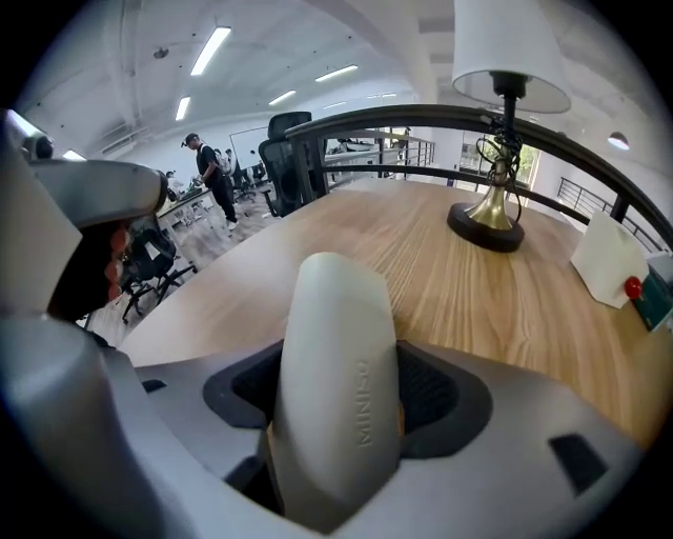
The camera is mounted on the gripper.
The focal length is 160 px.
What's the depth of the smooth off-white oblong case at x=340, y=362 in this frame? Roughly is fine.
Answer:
65 millimetres
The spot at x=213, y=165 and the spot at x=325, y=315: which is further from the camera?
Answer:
the spot at x=213, y=165
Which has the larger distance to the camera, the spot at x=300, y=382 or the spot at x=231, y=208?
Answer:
the spot at x=231, y=208
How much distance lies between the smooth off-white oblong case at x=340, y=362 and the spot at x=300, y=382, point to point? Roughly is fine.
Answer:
20 millimetres
